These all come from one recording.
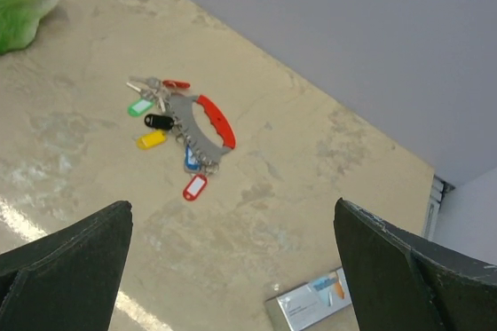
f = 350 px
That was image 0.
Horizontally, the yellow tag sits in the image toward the left.
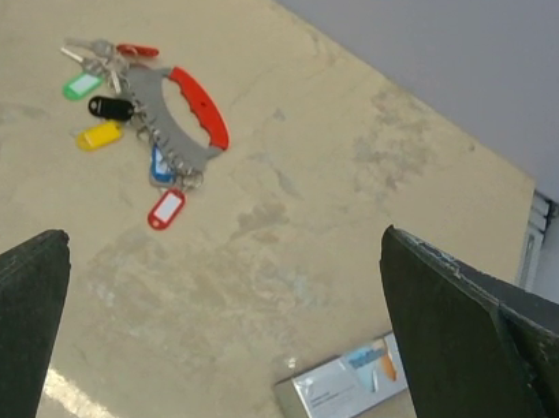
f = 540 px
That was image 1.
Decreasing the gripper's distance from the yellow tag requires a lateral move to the left.
